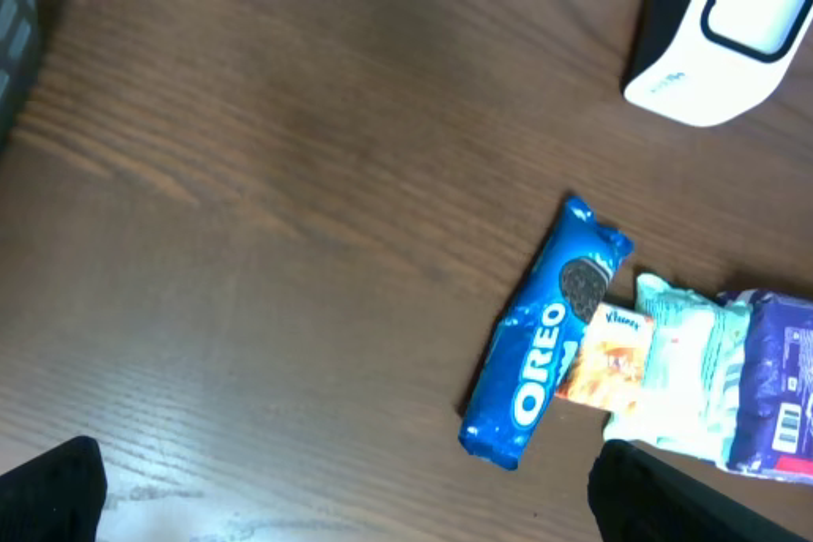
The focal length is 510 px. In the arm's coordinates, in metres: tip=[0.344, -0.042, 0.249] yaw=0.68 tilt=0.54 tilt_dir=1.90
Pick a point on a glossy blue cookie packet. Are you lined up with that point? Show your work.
Glossy blue cookie packet: at (542, 324)
Going straight down, the gripper lands at: (267, 353)
Offset right in the image: about 0.184 m
Offset up in the image: about 0.021 m
Image right, in the arm's axes = (cos(yaw), sin(yaw)) = (cos(0.68), sin(0.68)) = (0.778, 0.629)
Image up, in the arm's axes = (-sin(yaw), cos(yaw)) = (-0.629, 0.778)
Move = offset right * image right + offset up * image up = 0.184 * (0.778, 0.629) + 0.021 * (-0.629, 0.778) = (0.130, 0.132) m
Target = tip + move = (0.344, -0.042) + (0.130, 0.132) = (0.474, 0.090) m
Distance to move = sqrt(0.130^2 + 0.132^2) = 0.185 m
Lined up (within 0.02 m)? 0.185 >= 0.02, so no
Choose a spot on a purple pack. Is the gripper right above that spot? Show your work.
Purple pack: at (788, 447)
Going straight down, the gripper lands at: (267, 353)
Offset right in the image: about 0.350 m
Offset up in the image: about -0.063 m
Image right, in the arm's axes = (cos(yaw), sin(yaw)) = (cos(0.68), sin(0.68)) = (0.778, 0.629)
Image up, in the arm's axes = (-sin(yaw), cos(yaw)) = (-0.629, 0.778)
Move = offset right * image right + offset up * image up = 0.350 * (0.778, 0.629) + (-0.063) * (-0.629, 0.778) = (0.312, 0.171) m
Target = tip + move = (0.344, -0.042) + (0.312, 0.171) = (0.656, 0.129) m
Distance to move = sqrt(0.312^2 + 0.171^2) = 0.356 m
Lined up (within 0.02 m)? 0.356 >= 0.02, so no
